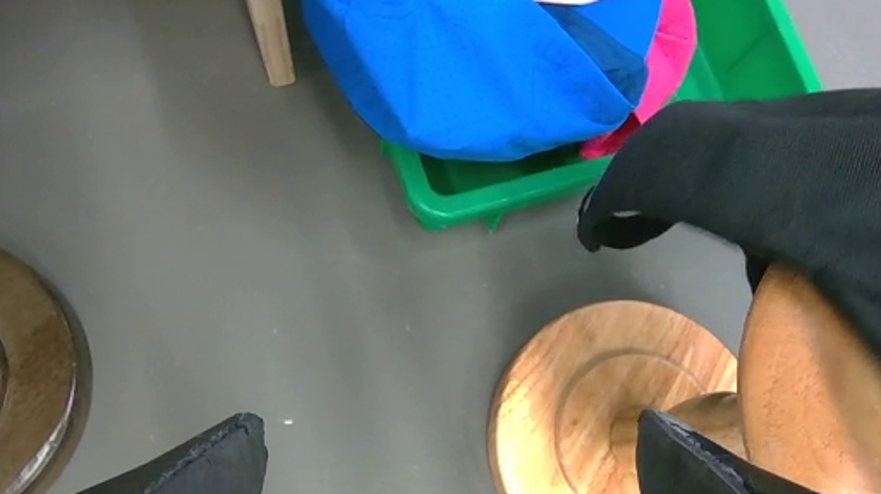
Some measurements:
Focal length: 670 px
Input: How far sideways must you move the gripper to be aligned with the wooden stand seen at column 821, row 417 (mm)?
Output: 88 right
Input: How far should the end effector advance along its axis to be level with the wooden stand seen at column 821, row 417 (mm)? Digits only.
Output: 7
